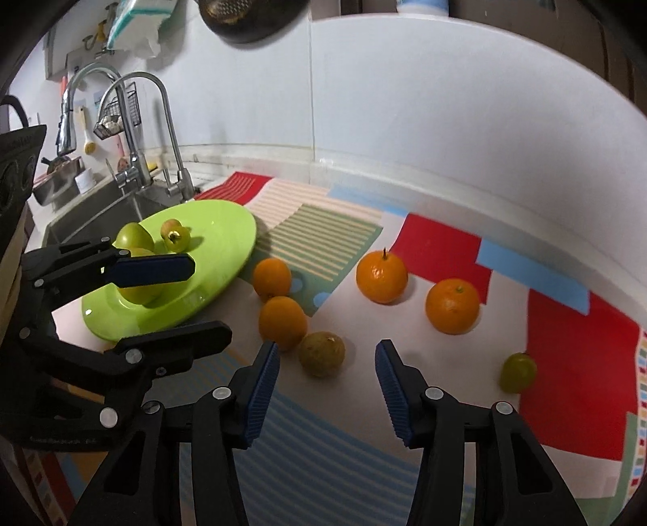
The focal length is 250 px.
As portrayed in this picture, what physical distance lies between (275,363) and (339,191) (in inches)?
9.90

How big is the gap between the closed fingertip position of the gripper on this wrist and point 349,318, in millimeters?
57

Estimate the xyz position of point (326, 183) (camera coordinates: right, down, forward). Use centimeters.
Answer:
(-0.1, -12.6, 31.5)

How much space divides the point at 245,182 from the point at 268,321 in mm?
280

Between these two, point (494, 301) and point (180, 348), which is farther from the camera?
point (494, 301)

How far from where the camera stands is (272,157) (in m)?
0.343

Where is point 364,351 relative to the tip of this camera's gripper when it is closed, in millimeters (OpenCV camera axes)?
(25, 13, 35)

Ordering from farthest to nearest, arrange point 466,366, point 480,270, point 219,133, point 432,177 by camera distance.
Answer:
point 219,133
point 432,177
point 480,270
point 466,366

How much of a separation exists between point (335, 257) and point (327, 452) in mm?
165

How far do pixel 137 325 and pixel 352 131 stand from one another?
30.5 cm

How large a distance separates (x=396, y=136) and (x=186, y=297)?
0.879ft

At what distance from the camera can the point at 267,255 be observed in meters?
0.238

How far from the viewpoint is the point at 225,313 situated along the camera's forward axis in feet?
0.612

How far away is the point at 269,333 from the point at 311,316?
42mm

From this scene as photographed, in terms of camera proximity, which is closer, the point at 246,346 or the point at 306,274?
the point at 246,346

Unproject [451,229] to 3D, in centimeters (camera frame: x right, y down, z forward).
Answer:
(13.3, -5.3, 24.2)

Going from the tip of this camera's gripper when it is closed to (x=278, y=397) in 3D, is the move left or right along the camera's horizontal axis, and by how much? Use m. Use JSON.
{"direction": "left", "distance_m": 0.032}

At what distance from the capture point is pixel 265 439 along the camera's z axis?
0.393 feet

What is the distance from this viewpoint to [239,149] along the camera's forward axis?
37.8 cm

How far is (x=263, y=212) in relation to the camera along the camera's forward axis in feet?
0.981

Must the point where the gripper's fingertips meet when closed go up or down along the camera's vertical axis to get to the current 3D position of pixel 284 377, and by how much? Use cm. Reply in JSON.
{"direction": "down", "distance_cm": 2.7}

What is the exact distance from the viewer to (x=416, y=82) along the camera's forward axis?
18.5cm

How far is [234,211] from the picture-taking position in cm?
27.0

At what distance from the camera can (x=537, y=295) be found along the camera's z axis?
18.4cm

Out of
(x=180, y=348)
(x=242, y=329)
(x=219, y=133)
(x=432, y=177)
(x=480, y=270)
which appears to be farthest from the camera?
(x=219, y=133)

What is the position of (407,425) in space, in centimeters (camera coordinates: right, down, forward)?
(2.6, 4.7, 6.8)

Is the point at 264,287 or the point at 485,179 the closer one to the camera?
the point at 264,287
